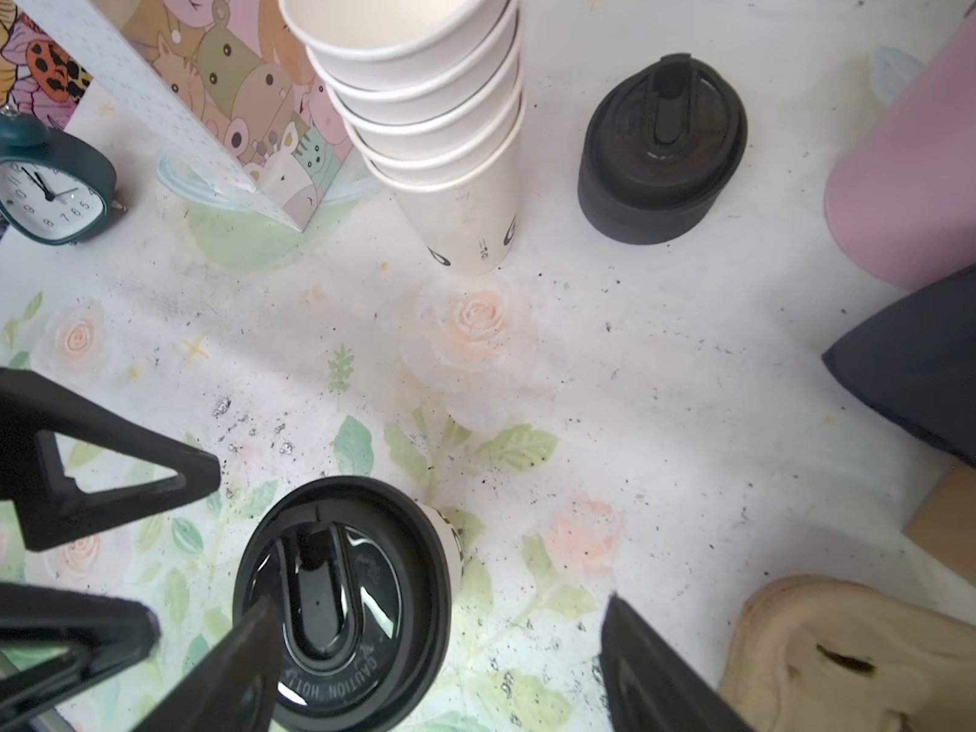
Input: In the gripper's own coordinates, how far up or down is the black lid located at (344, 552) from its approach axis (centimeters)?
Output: 3.7cm down
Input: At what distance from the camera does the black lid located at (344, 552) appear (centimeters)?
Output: roughly 15.8cm
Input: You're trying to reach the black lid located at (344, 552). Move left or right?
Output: left
